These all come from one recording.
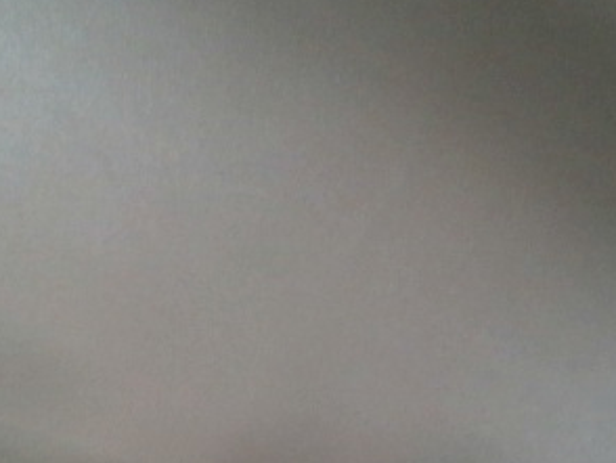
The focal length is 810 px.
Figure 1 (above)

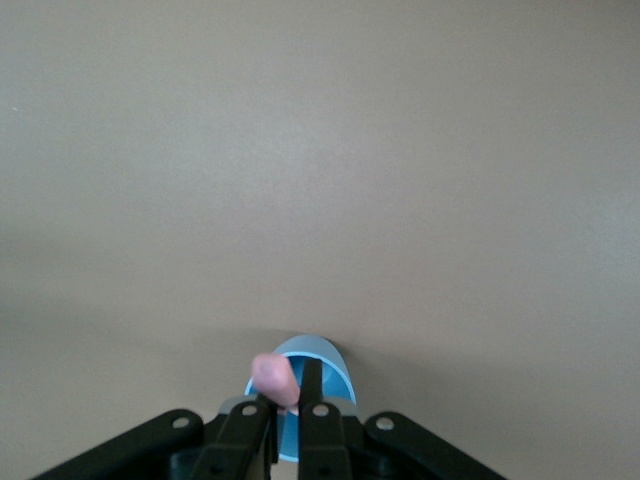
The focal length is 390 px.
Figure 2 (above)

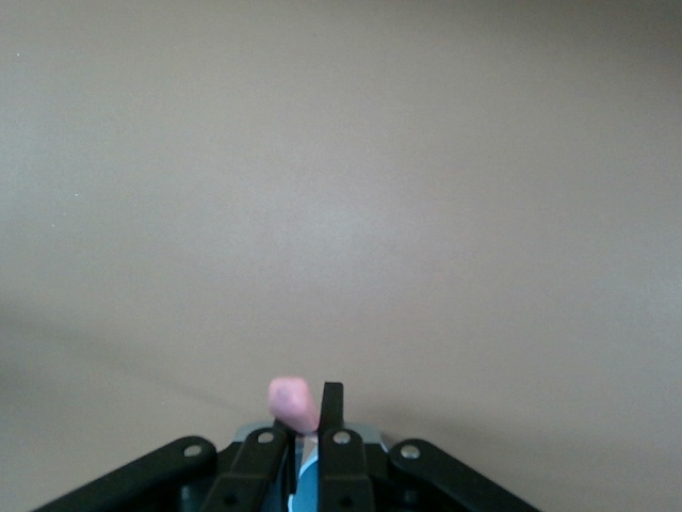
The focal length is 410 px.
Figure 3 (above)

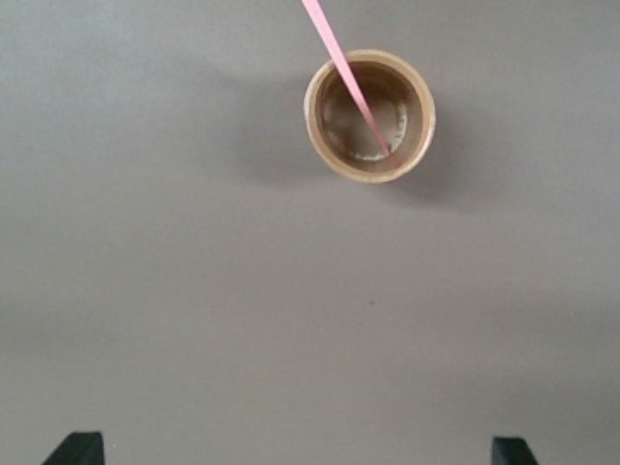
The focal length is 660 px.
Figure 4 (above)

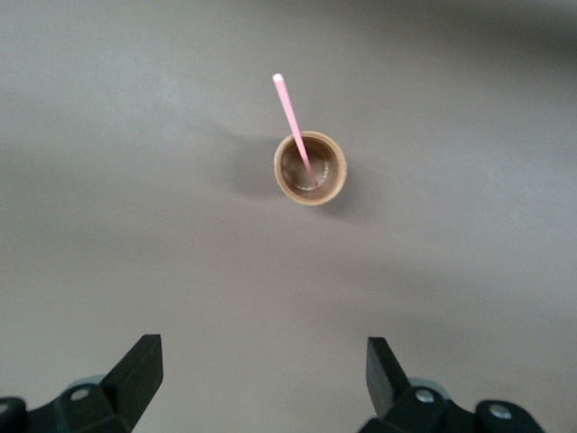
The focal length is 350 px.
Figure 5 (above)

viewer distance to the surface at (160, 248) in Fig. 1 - 0.303 m
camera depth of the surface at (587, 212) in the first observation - 0.319 m
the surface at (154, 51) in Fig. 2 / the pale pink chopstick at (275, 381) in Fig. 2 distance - 0.363 m
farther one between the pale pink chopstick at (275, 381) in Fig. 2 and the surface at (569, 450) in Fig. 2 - The surface at (569, 450) in Fig. 2
